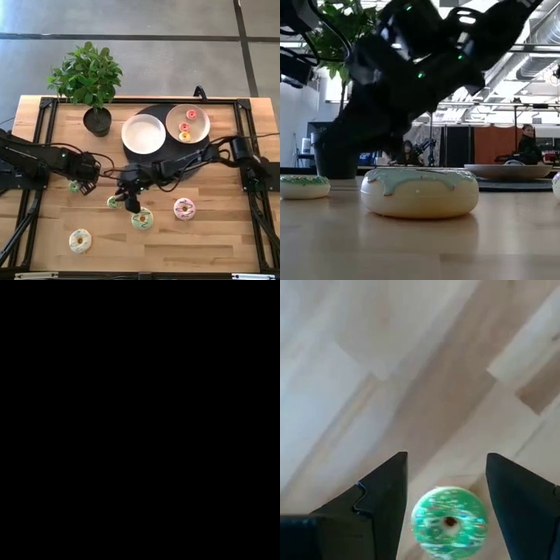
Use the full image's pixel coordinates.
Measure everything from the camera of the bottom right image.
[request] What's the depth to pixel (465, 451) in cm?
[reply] The depth is 16.2 cm.
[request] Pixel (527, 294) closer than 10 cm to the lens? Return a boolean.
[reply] false
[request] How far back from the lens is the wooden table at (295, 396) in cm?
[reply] Around 17.1 cm.
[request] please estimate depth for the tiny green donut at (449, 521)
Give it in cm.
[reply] 16.1 cm, roughly.
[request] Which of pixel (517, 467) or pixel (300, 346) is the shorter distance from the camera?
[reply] Pixel (517, 467).
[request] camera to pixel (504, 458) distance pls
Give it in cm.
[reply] Somewhere near 9.8 cm.
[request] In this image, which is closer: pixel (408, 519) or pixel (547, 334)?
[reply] Pixel (547, 334) is closest.
